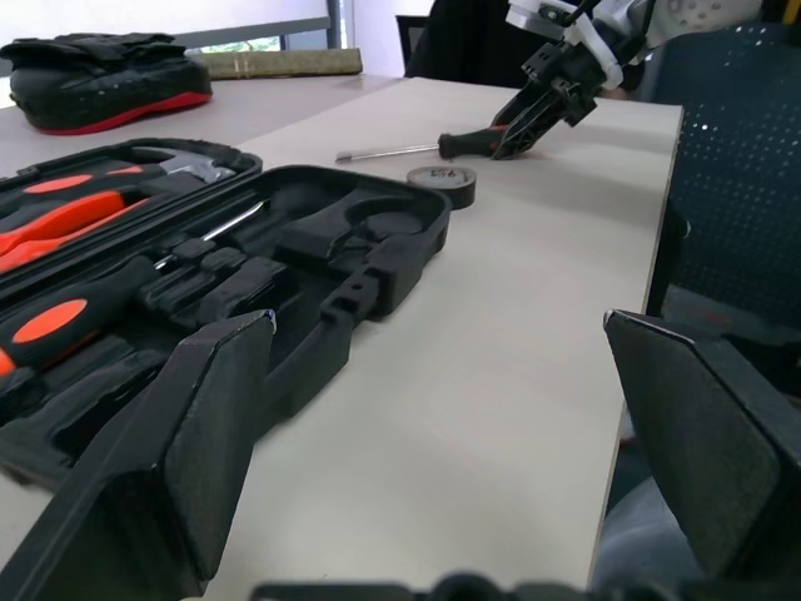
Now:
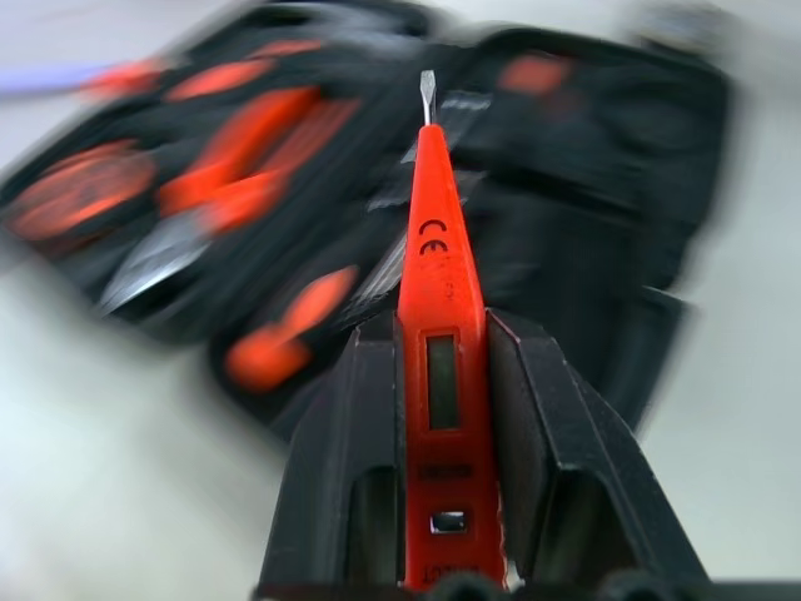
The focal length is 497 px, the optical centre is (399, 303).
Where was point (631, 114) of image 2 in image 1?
[379, 220]
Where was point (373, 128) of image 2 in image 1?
[161, 215]
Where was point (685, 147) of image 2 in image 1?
[407, 236]
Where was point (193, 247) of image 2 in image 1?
out of view
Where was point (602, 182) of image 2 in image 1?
[336, 256]
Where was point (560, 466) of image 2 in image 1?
on the gripper
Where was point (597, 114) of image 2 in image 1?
[350, 217]
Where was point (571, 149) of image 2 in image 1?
[318, 235]
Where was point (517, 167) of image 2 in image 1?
[270, 244]
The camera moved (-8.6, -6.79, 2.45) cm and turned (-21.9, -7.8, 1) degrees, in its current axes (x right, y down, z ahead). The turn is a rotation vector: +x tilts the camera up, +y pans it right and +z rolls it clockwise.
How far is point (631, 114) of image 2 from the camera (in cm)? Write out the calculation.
In image 1: (379, 220)
Lens distortion: small
Without the rotation = (379, 220) rotated by (21.9, 7.8, -1) degrees = (446, -1)
Shift in x = 446 − 631 = -185 px
Pixels from centre = 446 − 399 = 47 px
Depth = (focal length × move right − pixels from centre × move ahead) / shift = (497 × (-8.6) − 47 × 2.45) / (-185) = (-4274.2 − 115.15) / (-185) = -4389.35 / (-185) = 23.7 cm
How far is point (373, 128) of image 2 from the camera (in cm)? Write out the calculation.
In image 1: (161, 215)
Lens distortion: small
Without the rotation = (161, 215) rotated by (21.9, 7.8, -1) degrees = (208, 10)
Shift in x = 208 − 373 = -165 px
Pixels from centre = 208 − 399 = -191 px
Depth = (focal length × move right − pixels from centre × move ahead) / shift = (497 × (-8.6) − (-191) × 2.45) / (-165) = (-4274.2 − (-467.95)) / (-165) = -3806.25 / (-165) = 23.1 cm
